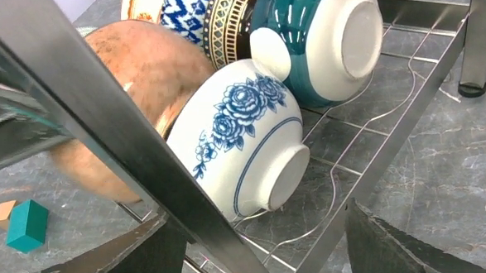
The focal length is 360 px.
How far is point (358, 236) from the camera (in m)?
0.13
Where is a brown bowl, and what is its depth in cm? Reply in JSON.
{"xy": [161, 68], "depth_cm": 22.3}
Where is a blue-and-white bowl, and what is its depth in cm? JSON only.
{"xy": [241, 150], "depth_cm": 20.0}
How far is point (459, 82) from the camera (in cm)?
32.0
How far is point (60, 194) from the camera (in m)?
0.42
